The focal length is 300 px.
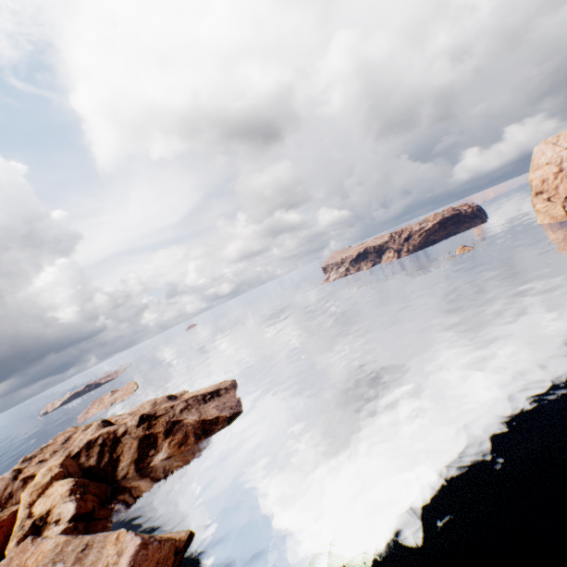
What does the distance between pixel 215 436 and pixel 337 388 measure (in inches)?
1093

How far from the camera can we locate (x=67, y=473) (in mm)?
57616

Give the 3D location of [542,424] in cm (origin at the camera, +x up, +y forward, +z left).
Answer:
(-1560, 3321, -2860)

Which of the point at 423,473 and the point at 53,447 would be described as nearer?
the point at 423,473

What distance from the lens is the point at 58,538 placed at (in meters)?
36.5

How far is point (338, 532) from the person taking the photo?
103 feet

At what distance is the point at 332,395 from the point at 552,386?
32.9m

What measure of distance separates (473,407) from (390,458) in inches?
517

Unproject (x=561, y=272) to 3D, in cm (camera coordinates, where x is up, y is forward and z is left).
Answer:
(236, 6614, -6138)

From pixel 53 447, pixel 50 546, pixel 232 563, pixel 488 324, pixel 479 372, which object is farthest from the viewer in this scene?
pixel 53 447

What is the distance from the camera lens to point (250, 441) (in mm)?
54894

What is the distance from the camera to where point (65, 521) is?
155 feet

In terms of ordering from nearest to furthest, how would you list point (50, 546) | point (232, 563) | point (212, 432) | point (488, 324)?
1. point (232, 563)
2. point (50, 546)
3. point (488, 324)
4. point (212, 432)

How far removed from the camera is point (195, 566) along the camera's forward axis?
3465cm

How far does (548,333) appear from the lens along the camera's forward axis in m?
47.8

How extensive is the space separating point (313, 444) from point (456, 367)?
2674cm

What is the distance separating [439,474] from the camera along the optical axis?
3266cm

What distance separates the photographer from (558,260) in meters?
73.0

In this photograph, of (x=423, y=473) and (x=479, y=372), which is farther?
(x=479, y=372)

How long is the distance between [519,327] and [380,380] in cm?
2578

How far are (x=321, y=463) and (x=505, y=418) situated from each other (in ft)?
78.4

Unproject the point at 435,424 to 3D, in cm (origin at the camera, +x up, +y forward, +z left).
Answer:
(-1879, 3981, -2014)

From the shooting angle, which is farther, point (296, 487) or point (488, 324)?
point (488, 324)
